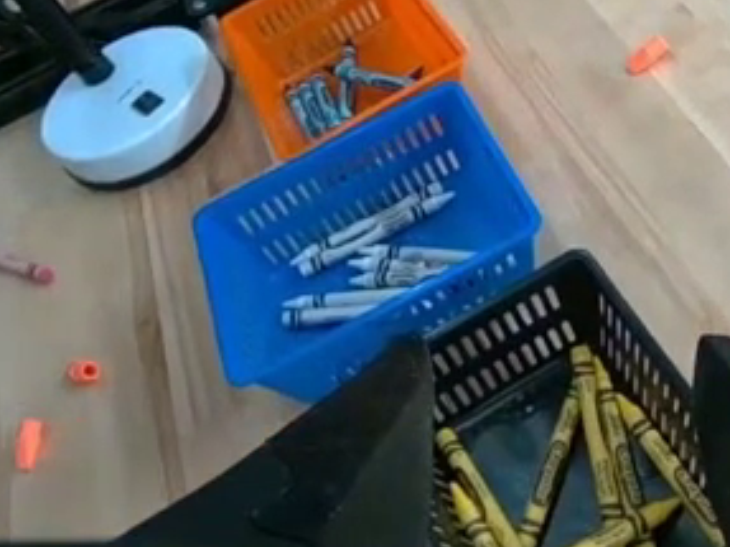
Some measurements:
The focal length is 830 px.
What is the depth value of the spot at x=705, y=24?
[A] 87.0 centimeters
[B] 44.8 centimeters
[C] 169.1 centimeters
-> [B] 44.8 centimeters
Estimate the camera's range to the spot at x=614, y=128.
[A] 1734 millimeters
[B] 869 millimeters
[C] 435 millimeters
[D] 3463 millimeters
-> [C] 435 millimeters
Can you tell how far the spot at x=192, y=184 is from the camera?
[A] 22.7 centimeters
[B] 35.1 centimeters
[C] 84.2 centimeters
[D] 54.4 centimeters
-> [D] 54.4 centimeters
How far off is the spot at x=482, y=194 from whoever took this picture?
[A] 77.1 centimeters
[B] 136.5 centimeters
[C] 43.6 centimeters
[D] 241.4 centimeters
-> [C] 43.6 centimeters
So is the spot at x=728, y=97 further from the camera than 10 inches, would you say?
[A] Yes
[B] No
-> [A] Yes
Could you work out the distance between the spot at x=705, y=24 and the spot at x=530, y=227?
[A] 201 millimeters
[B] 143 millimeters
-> [A] 201 millimeters
